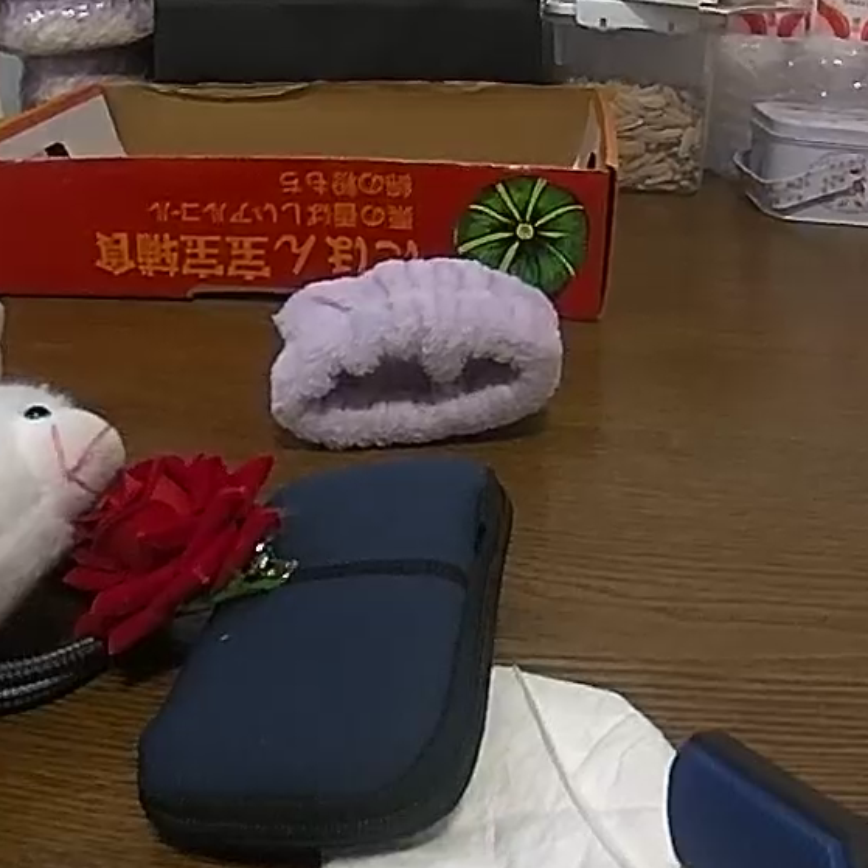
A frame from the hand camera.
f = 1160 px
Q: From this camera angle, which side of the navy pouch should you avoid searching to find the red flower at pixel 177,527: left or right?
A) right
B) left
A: A
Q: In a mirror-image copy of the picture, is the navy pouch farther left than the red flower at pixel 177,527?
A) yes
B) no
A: A
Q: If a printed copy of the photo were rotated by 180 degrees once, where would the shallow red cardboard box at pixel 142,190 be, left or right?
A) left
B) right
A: B
